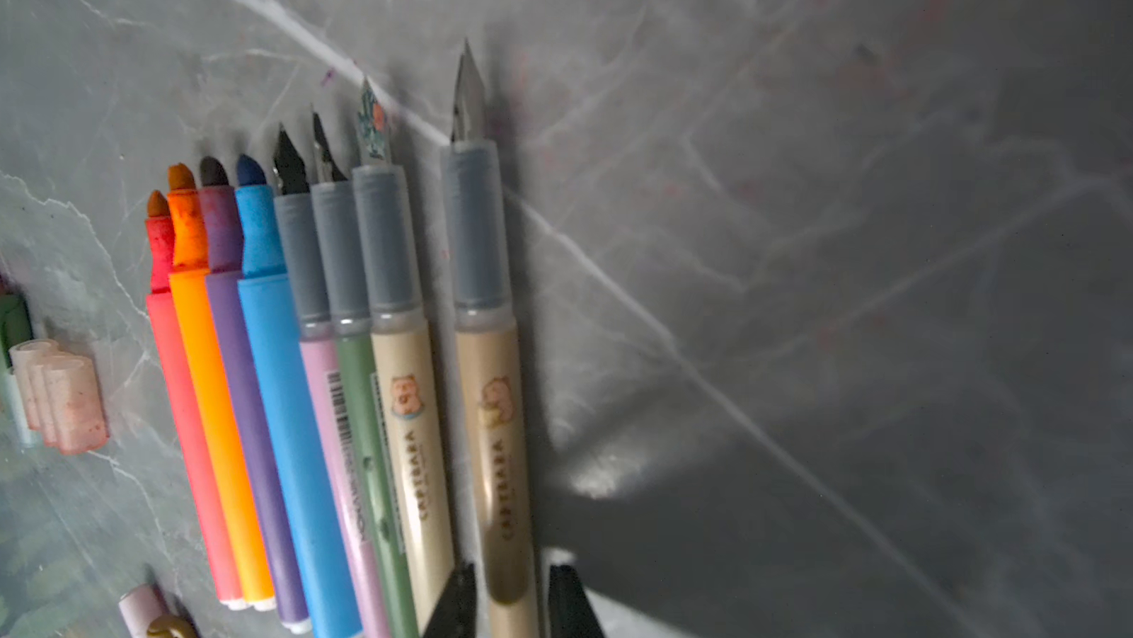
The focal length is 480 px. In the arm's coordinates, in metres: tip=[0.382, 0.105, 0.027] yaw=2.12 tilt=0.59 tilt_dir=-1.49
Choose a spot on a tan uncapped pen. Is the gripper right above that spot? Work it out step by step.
Tan uncapped pen: pixel (492, 379)
Spot straight below the gripper: (521, 565)
Gap right in the image ≈ -0.004 m
Gap up in the image ≈ 0.040 m
Image right, in the arm's axes = (cos(yaw), sin(yaw)) = (cos(2.12), sin(2.12)) = (-0.522, 0.853)
Image up, in the arm's axes = (-sin(yaw), cos(yaw)) = (-0.853, -0.522)
Move = gap right · image right + gap up · image up = -0.004 · (-0.522, 0.853) + 0.040 · (-0.853, -0.522) = (-0.032, -0.024) m
Target = tip + move = (0.382, 0.105) + (-0.032, -0.024) = (0.350, 0.081) m
Length of the move = √((-0.032)² + (-0.024)²) = 0.040 m
Lined up (within 0.02 m)? 0.040 ≥ 0.02, so no
